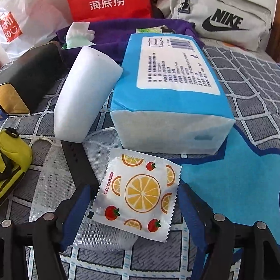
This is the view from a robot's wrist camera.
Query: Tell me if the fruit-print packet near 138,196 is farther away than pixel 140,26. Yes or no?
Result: no
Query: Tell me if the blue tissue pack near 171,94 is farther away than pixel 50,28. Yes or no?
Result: no
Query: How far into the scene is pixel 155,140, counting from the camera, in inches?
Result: about 4.8 in
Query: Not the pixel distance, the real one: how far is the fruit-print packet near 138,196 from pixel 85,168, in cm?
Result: about 5.2 cm
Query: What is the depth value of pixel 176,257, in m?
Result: about 0.090 m
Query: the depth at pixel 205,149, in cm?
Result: about 12.9 cm
